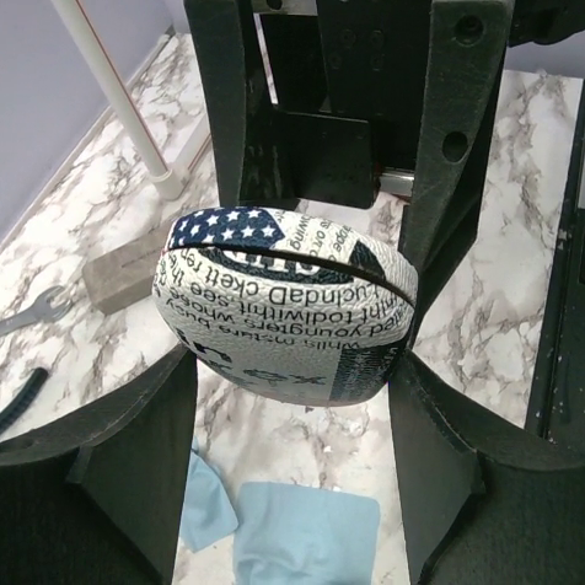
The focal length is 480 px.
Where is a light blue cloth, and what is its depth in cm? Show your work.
Pixel: (300, 535)
Opposite edges: (236, 533), (376, 533)
Size in the image = 376 - 236 = 140 px
Actual size ~ 13.2 cm
Depth = focal length * actual size / size in the image = 480 * 13.2 / 140 = 45.3 cm
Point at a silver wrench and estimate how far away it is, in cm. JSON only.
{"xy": [39, 311], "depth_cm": 61.1}
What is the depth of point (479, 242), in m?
0.58
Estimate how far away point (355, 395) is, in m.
0.13
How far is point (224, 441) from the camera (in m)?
0.50
